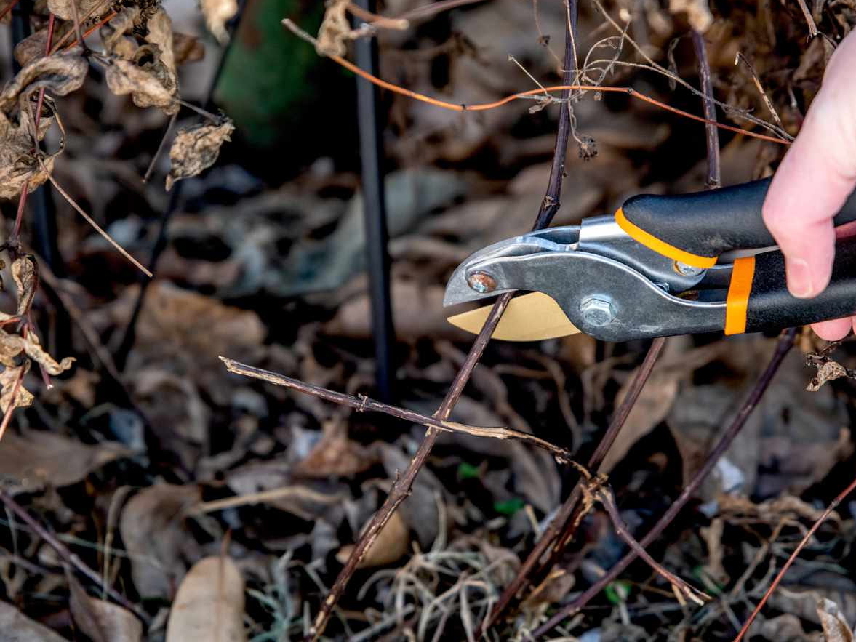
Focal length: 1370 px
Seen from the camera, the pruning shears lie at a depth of 464 mm.
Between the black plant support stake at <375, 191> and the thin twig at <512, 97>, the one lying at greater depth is the black plant support stake.
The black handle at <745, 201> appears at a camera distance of 434 mm.
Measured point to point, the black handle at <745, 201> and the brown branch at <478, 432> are 121 mm apart.
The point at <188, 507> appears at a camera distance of 577 mm.
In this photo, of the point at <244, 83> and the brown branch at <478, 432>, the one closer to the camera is the brown branch at <478, 432>.
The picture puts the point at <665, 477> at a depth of 596 mm.
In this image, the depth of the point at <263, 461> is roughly 608 mm.
